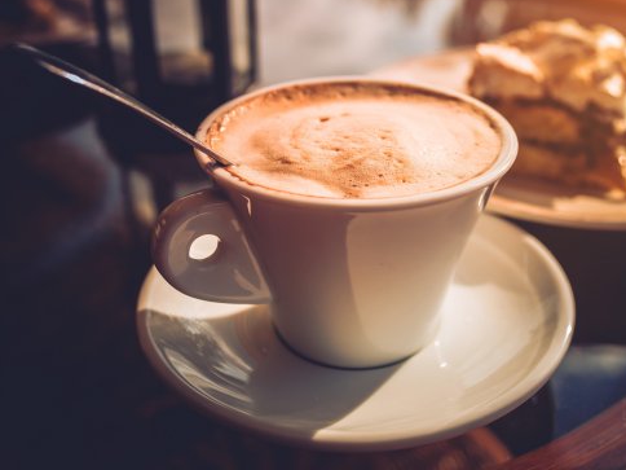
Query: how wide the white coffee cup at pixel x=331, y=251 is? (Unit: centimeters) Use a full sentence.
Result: Edge to edge, the white coffee cup at pixel x=331, y=251 spans 9.5 centimeters.
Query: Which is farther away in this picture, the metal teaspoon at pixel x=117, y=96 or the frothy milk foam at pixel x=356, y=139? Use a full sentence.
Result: Between the metal teaspoon at pixel x=117, y=96 and the frothy milk foam at pixel x=356, y=139, the object deeper in the scene is the frothy milk foam.
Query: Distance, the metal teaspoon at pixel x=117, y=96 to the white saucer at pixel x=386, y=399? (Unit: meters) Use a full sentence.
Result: The distance from the metal teaspoon at pixel x=117, y=96 to the white saucer at pixel x=386, y=399 is 0.118 meters.
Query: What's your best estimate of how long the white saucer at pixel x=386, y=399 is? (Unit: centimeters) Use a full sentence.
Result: Measured end to end, the white saucer at pixel x=386, y=399 is approximately 12.7 centimeters.
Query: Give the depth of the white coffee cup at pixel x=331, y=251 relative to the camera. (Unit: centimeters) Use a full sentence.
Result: The z-distance from the camera to the white coffee cup at pixel x=331, y=251 is 27.0 centimeters.
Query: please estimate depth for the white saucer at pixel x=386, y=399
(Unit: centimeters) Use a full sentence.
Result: Seen from the camera, the white saucer at pixel x=386, y=399 lies at a depth of 27.7 centimeters.
